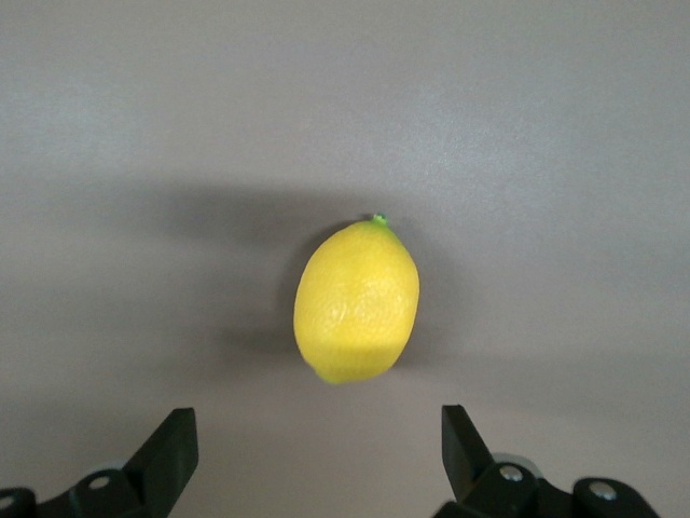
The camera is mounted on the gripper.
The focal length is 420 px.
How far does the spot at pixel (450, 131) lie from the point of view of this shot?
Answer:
24.8 cm
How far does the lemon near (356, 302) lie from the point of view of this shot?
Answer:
21.2 cm
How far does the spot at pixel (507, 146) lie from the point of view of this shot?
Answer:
24.7 cm
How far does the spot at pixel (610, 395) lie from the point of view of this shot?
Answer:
27.0 cm
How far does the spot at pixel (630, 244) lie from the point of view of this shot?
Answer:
25.3 cm
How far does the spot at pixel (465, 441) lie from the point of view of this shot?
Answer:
12.1 cm
